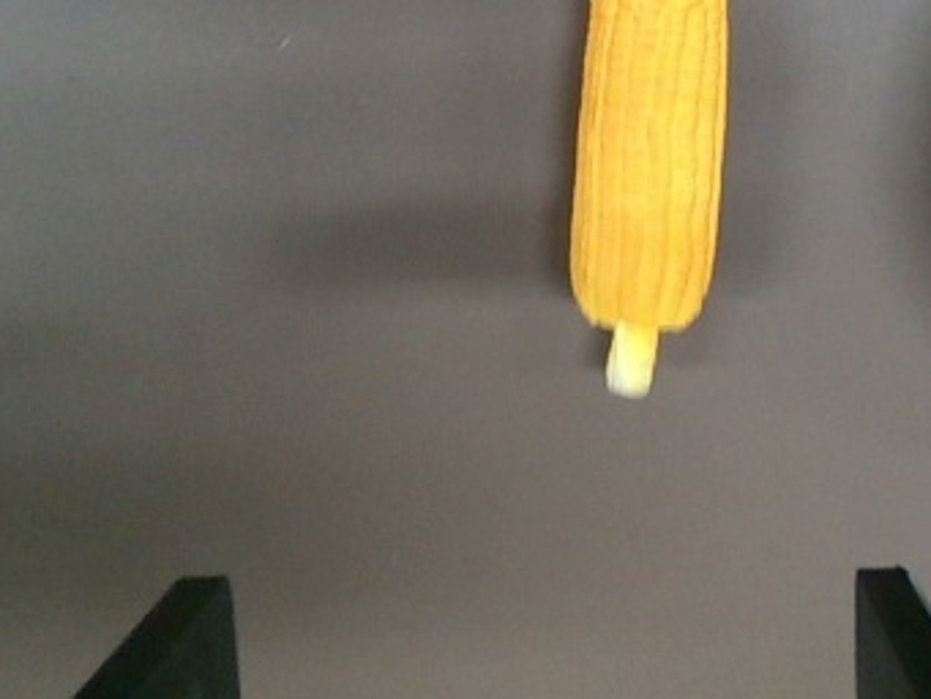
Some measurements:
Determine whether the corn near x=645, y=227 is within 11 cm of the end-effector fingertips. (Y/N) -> N
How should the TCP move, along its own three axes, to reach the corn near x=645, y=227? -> right by 2.2 cm, up by 3.0 cm, forward by 18.8 cm
